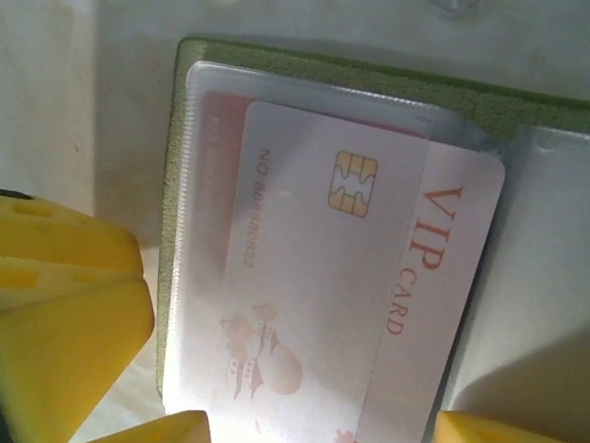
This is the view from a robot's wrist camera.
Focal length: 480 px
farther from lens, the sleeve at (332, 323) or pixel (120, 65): pixel (120, 65)
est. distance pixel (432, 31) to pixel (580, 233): 2 in
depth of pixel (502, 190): 3 in
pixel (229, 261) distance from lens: 4 in
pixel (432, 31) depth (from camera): 4 in
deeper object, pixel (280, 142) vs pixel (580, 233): pixel (280, 142)
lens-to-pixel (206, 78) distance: 5 in
